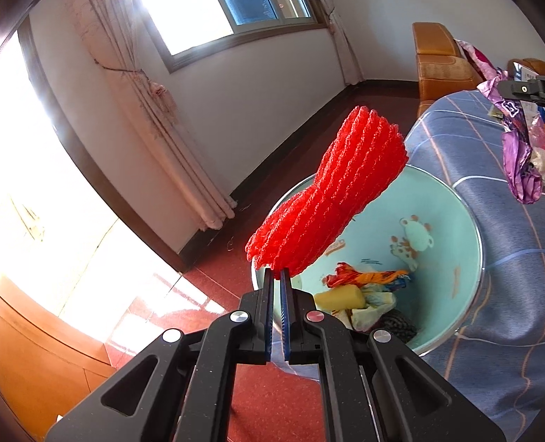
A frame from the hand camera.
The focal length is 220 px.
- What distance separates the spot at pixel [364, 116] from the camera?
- 9.2 cm
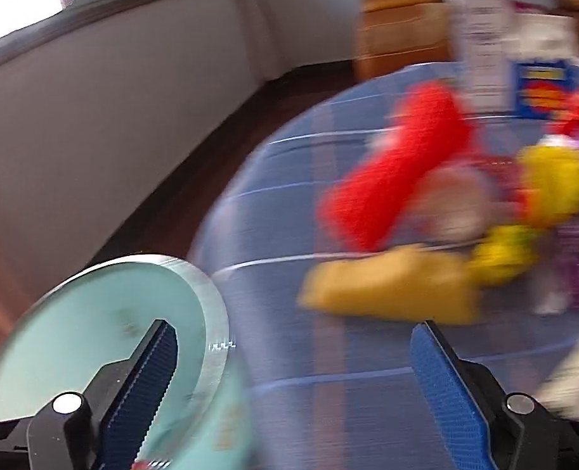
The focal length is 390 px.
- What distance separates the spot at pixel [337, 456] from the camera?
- 14.3 cm
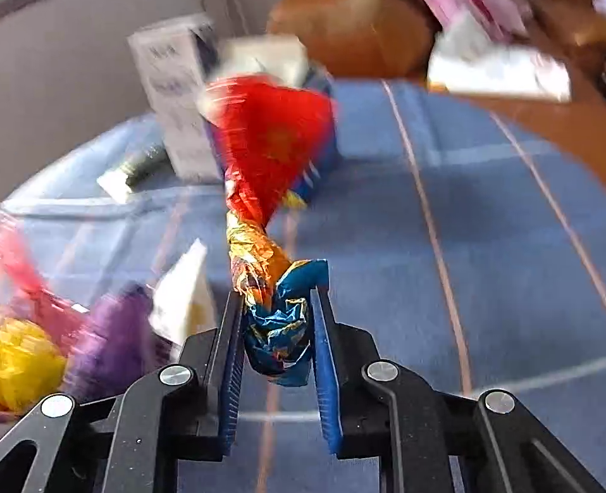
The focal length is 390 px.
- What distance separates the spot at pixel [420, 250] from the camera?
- 22.7 cm
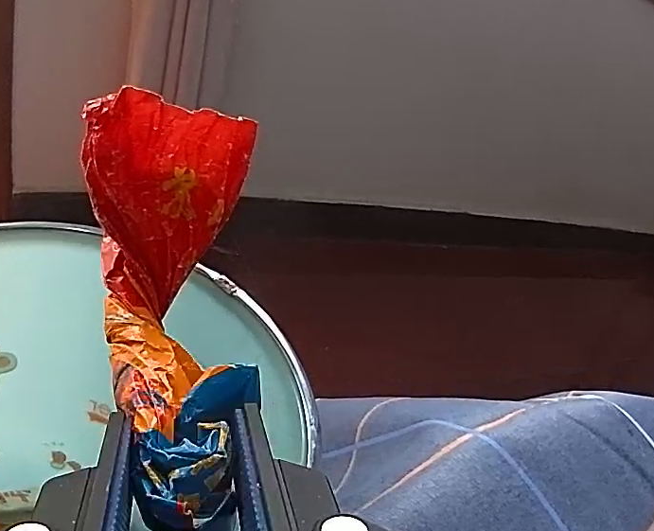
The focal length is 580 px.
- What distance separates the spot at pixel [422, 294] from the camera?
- 147.1 cm
